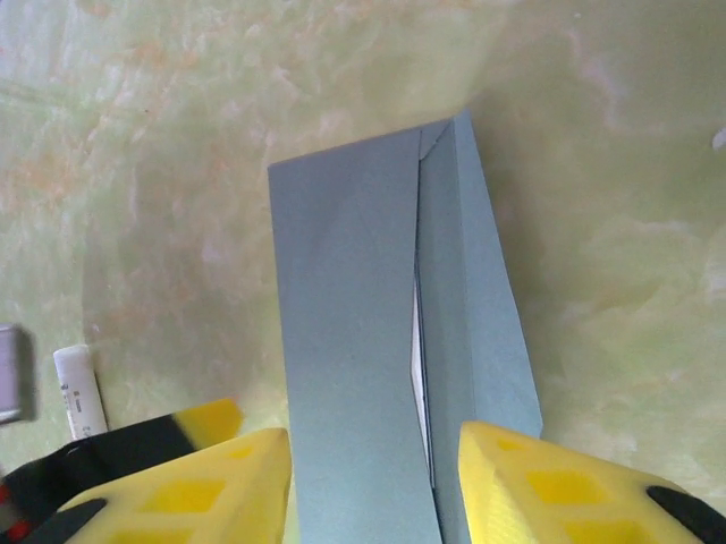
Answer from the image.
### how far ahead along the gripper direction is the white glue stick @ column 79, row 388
Around 0.226 m

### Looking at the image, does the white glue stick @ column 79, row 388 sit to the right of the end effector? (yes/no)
No

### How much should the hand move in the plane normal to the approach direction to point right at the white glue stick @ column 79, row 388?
Left 0.244 m, then down 0.172 m

